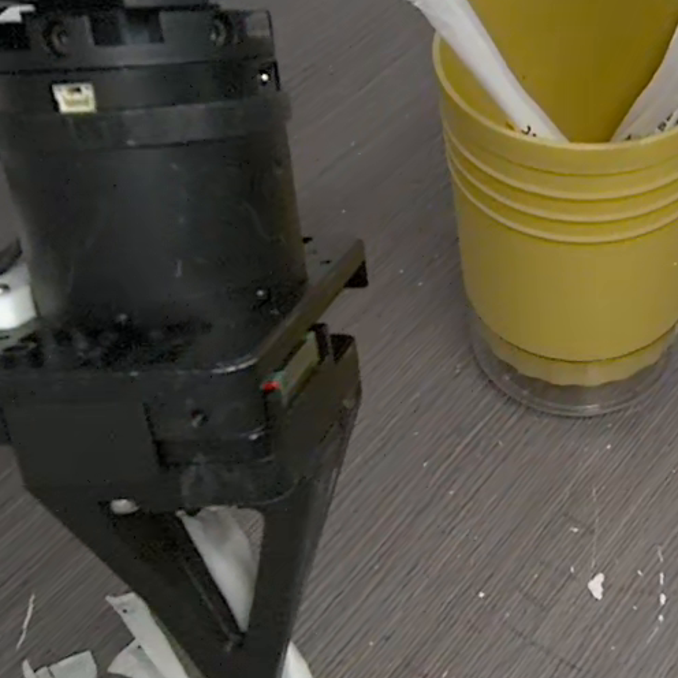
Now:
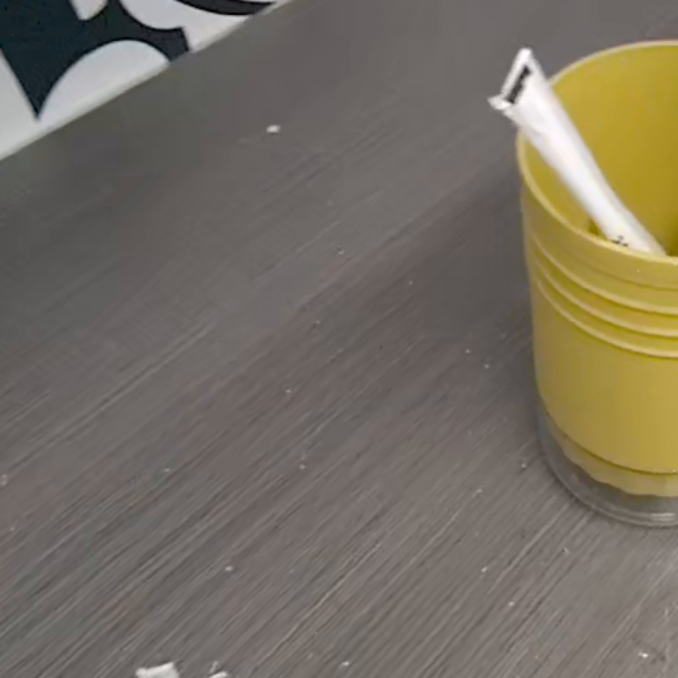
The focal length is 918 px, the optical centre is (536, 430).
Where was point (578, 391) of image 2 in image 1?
[502, 287]
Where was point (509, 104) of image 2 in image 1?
out of view
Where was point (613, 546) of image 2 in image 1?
[543, 437]
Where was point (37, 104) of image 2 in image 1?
out of view
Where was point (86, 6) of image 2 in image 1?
out of view
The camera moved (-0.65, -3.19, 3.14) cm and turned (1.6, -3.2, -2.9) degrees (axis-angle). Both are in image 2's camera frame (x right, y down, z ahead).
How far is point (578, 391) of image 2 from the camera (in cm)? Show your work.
In image 1: (502, 287)
Lens distortion: small, but non-square pixels can throw off triangulation
Depth by eye ≈ 36.0 cm
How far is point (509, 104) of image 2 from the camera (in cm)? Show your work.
In image 1: out of view, so can't triangulate
Depth by eye ≈ 25.5 cm
